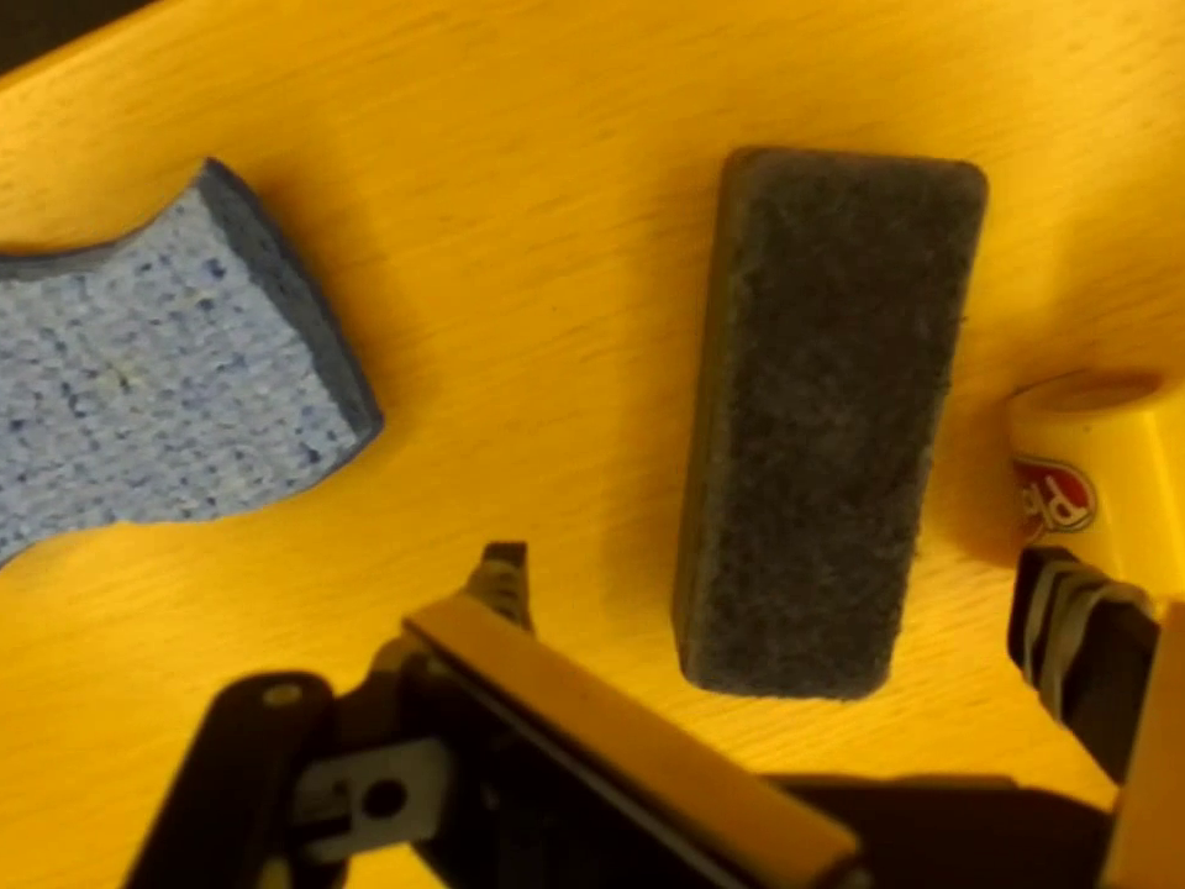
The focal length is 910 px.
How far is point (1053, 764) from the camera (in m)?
0.274
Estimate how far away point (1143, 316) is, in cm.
22.3
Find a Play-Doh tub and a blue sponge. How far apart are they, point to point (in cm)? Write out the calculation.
Play-Doh tub: pixel (1110, 475), depth ≈ 19.8 cm
Blue sponge: pixel (79, 394), depth ≈ 19.4 cm
Gap in the image plane ≈ 22.3 cm
Depth gap = 19.8 - 19.4 = 0.4 cm
Total distance = sqrt(gap in the image plane^2 + depth gap^2) = sqrt(22.3^2 + 0.4^2) = 22.3 cm
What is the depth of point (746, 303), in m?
0.184
